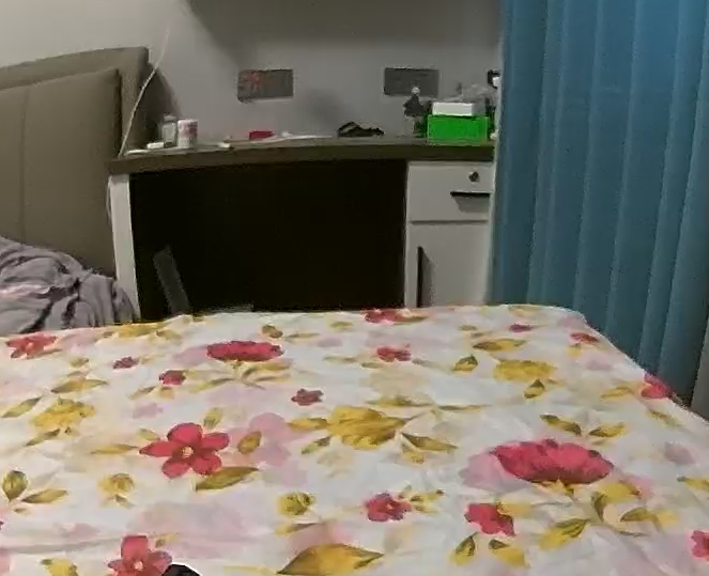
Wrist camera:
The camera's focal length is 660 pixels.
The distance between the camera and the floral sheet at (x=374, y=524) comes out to 37.2 cm.
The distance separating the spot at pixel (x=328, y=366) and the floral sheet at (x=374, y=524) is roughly 25.6 cm.
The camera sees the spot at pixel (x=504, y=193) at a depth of 144.3 cm.
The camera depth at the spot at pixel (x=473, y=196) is 153.1 cm.
